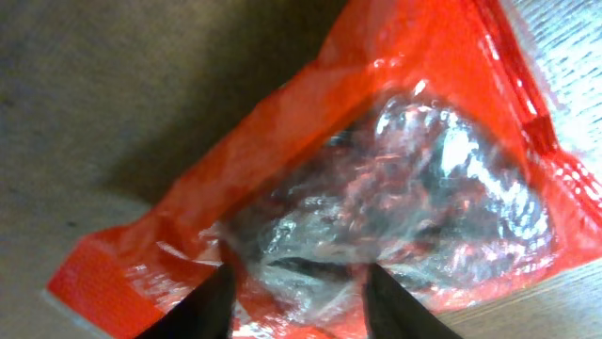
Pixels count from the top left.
The along-axis distance from the fingertips to the snack bag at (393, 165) works out to 1.0 cm.
Horizontally, the snack bag is offset from the gripper to the right.
